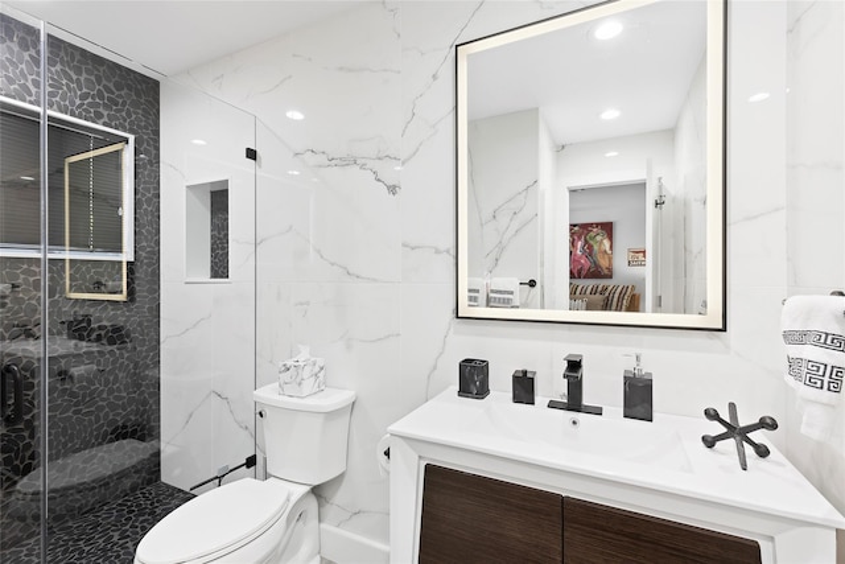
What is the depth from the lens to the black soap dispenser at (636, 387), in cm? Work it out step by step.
Opposite edges: (638, 352), (638, 420)
Physical span across the view ≈ 19.9 cm
Span in pixels = 420 - 352 = 68 px
Focal length ≈ 400 px
Distance = focal length × physical span / span in pixels = 400 × 19.9 / 68 = 117.1 cm
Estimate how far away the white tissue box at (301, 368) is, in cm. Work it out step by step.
Opposite edges: (302, 345), (301, 397)
Physical span across the view ≈ 22.7 cm
Span in pixels = √((302 - 301)² + (397 - 345)²) = 52 px
Distance = focal length × physical span / span in pixels = 400 × 22.7 / 52 = 174.6 cm
